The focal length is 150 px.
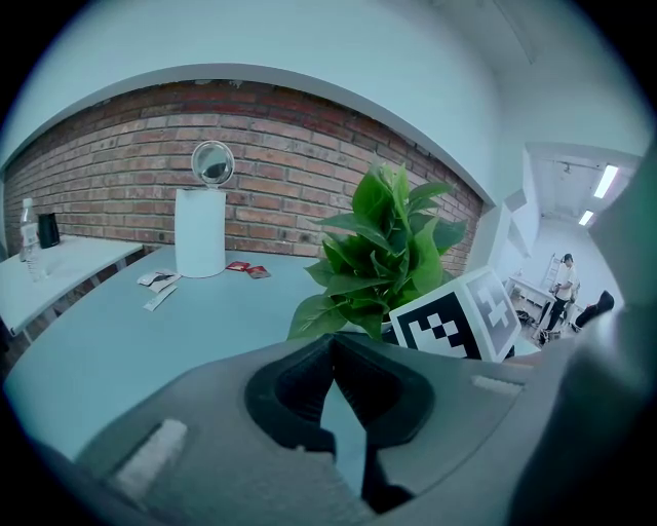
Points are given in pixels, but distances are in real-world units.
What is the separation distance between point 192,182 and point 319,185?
48.3cm

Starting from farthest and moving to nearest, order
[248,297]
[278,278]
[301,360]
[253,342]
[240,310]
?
[278,278], [248,297], [240,310], [253,342], [301,360]

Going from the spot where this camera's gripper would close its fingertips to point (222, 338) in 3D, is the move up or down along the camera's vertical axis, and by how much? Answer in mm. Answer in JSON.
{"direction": "down", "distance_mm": 63}

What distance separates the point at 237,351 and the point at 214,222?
11.86 inches

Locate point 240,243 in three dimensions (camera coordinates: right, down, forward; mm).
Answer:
(-341, -68, 551)

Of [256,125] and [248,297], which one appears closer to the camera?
[248,297]

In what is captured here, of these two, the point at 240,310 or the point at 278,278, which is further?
the point at 278,278

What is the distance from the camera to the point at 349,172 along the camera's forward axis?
0.591 meters

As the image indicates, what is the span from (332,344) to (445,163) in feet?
3.484

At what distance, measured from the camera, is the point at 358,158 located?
0.582 m

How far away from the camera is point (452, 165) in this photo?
25.85 inches

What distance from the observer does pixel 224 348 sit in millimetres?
178

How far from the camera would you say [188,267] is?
0.986 ft

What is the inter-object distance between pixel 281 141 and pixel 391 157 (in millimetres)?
493

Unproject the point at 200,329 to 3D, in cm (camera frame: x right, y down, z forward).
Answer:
(-20.2, 10.7, 19.2)

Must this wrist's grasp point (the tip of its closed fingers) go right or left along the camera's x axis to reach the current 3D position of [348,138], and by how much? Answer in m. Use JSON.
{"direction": "right", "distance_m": 0.073}

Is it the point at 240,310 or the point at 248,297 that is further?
the point at 248,297

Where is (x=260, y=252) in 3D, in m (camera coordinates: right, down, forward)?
(-0.274, -0.037, 0.587)

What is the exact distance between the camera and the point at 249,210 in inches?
20.63

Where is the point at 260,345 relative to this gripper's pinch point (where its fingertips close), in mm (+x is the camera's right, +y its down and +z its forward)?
(-110, 72, 93)

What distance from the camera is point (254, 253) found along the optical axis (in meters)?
0.563

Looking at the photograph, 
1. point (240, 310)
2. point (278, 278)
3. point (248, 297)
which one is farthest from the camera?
point (278, 278)

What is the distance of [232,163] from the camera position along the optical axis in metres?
0.343

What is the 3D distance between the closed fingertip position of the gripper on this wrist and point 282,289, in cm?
28.6

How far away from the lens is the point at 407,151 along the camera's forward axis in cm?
63.2

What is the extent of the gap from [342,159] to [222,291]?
0.620 meters

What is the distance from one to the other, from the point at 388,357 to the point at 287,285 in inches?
13.86
